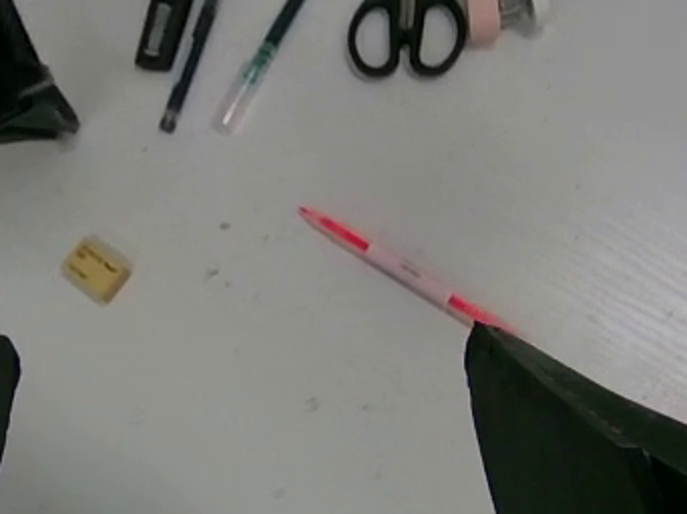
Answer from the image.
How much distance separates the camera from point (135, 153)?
45.2 cm.
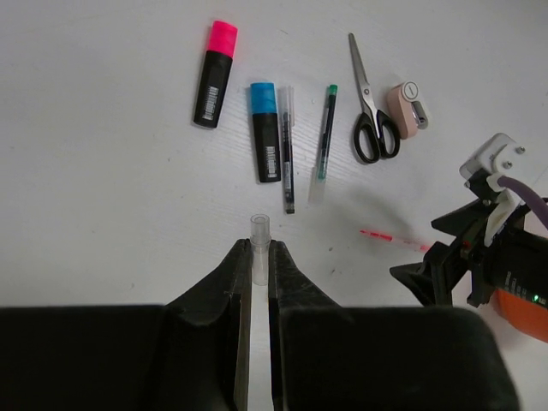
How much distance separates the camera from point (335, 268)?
40.1 cm.
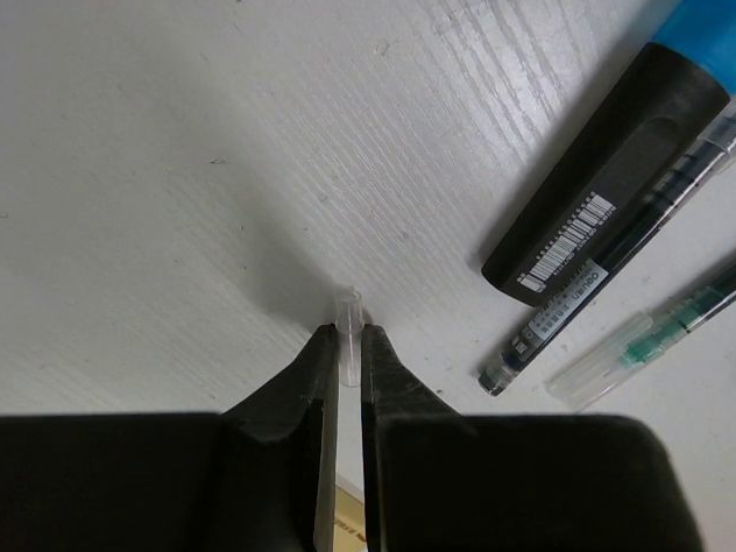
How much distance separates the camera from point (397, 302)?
14.6 cm.
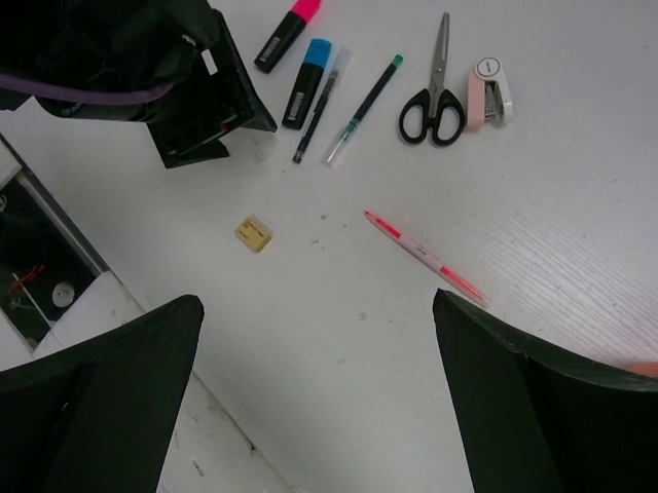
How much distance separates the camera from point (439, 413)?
35.2 cm.
